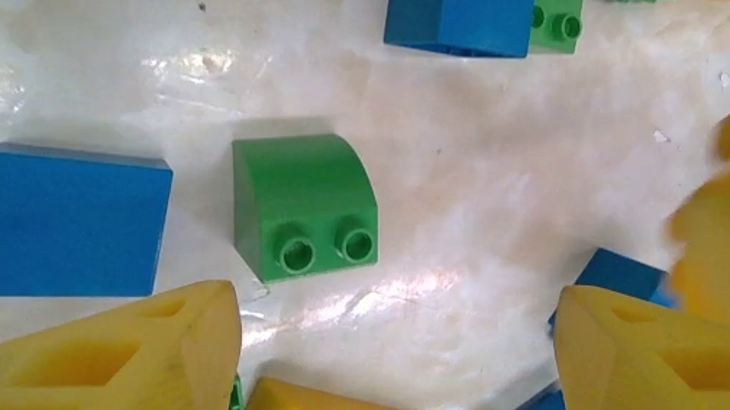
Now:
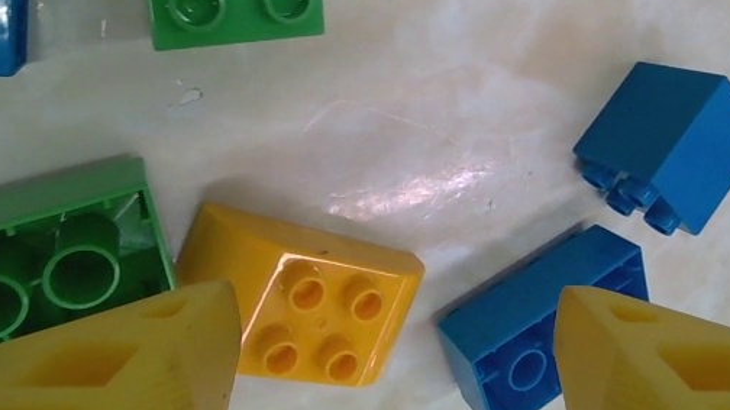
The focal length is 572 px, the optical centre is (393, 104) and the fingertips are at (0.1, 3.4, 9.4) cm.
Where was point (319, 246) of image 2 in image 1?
out of view
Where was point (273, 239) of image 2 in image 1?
out of view
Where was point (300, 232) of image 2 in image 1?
[338, 403]
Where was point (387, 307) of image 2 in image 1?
out of view
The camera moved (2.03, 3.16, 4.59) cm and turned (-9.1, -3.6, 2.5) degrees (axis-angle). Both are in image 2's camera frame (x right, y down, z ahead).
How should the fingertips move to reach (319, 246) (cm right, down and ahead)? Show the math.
In image 1: out of view, so can't triangulate
Estimated depth ≈ 13.8 cm
Right of the camera = (x − centre x) × depth ÷ focal length = (319 − 393) × 13.8 ÷ 572 = -1.8 cm
Down from the camera = (y − centre y) × depth ÷ focal length = (246 − 104) × 13.8 ÷ 572 = 3.4 cm
From the fingertips = (right, down, depth) − fingertips = (-1.8, 3.4, 13.8) − (0.1, 3.4, 9.4) = (-1.9, 0.0, 4.4) cm
Would closing now pinch that exact spot? no
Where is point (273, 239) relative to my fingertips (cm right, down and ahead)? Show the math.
In image 1: out of view, so can't triangulate
Estimated depth ≈ 12.9 cm
Right of the camera = (x − centre x) × depth ÷ focal length = (273 − 393) × 12.9 ÷ 572 = -2.7 cm
Down from the camera = (y − centre y) × depth ÷ focal length = (239 − 104) × 12.9 ÷ 572 = 3.0 cm
From the fingertips = (right, down, depth) − fingertips = (-2.7, 3.0, 12.9) − (0.1, 3.4, 9.4) = (-2.8, -0.4, 3.5) cm
Would closing now pinch that exact spot? no
